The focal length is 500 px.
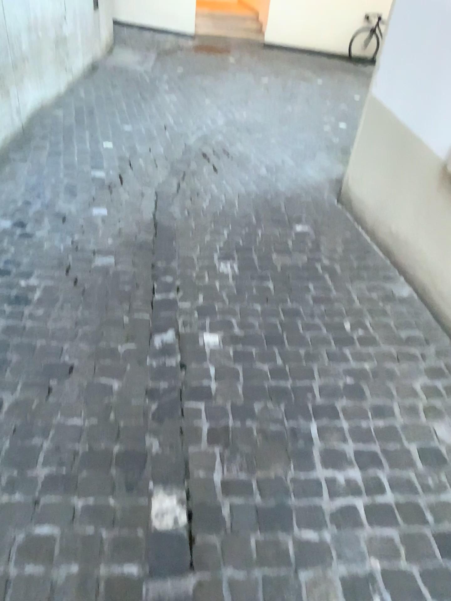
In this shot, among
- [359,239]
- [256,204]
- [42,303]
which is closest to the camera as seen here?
[42,303]

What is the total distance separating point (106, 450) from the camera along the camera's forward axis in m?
1.61

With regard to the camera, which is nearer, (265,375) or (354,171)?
(265,375)

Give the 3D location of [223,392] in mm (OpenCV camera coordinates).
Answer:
(-6, 374, 1909)

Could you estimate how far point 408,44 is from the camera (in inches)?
103

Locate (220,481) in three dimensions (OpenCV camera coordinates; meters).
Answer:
(-0.01, 0.58, 1.55)

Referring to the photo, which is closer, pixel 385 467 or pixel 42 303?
pixel 385 467

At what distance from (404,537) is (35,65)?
175 inches

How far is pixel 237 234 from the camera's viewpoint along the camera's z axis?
3137mm

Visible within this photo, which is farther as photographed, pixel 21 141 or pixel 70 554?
pixel 21 141

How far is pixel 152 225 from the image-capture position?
318 centimetres

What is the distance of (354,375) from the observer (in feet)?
6.67

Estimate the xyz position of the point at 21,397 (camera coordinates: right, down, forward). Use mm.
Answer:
(-723, 365, 1780)

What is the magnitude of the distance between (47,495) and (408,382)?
54.8 inches

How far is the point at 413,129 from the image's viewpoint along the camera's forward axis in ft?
8.34

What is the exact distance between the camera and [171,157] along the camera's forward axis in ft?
14.7

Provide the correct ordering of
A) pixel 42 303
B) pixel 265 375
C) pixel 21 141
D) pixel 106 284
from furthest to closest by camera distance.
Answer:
pixel 21 141
pixel 106 284
pixel 42 303
pixel 265 375

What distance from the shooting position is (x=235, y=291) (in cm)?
254

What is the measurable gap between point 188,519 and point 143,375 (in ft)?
2.13

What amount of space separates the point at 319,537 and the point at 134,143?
4.05m

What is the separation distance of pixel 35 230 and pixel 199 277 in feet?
3.44

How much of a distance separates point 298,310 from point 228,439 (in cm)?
90

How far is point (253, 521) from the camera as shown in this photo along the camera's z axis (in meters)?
1.44
